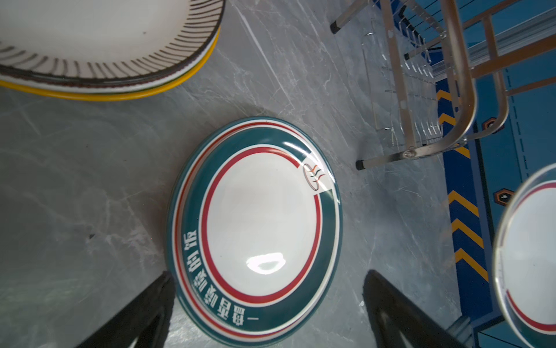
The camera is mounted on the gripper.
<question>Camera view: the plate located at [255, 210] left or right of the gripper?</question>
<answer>Left</answer>
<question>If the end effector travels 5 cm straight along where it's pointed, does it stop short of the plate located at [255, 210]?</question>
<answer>Yes</answer>
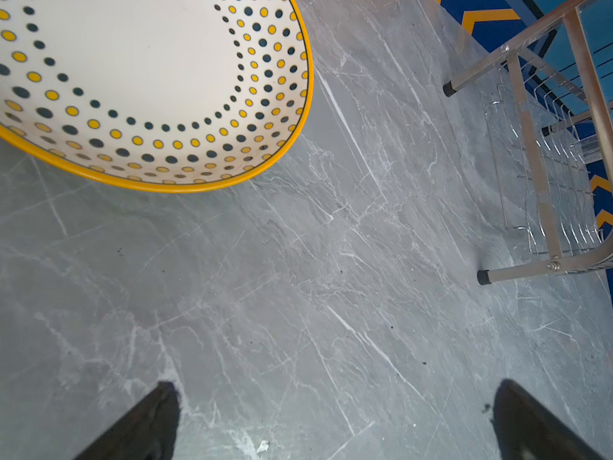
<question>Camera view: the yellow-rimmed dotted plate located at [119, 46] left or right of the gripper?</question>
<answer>Left</answer>
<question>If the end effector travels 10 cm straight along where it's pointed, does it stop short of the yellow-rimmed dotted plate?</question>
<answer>Yes</answer>
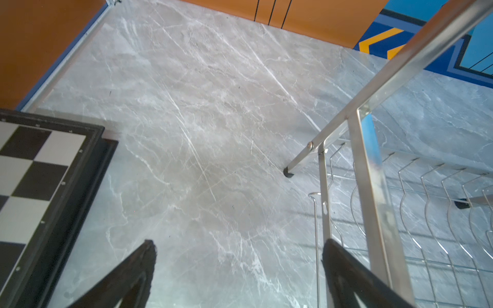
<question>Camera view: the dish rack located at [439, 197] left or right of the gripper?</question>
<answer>Right</answer>
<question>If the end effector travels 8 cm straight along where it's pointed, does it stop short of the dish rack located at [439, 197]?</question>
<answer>Yes</answer>
